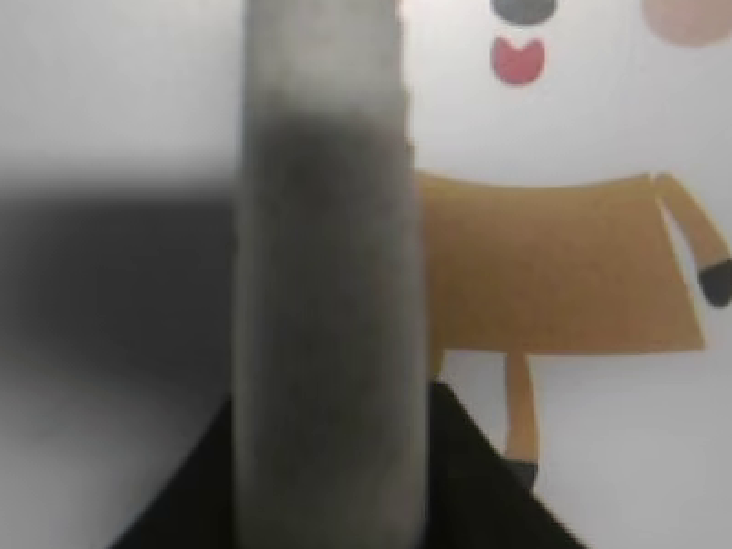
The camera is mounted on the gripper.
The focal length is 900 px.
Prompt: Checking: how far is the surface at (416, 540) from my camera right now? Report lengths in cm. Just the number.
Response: 8.9

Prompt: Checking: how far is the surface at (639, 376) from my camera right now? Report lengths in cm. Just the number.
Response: 12.5

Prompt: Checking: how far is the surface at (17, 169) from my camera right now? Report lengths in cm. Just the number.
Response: 11.5

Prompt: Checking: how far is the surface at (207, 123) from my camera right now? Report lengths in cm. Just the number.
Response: 11.5

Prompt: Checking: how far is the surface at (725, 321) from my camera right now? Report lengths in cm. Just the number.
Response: 12.4

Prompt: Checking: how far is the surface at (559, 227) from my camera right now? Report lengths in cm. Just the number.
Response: 12.0

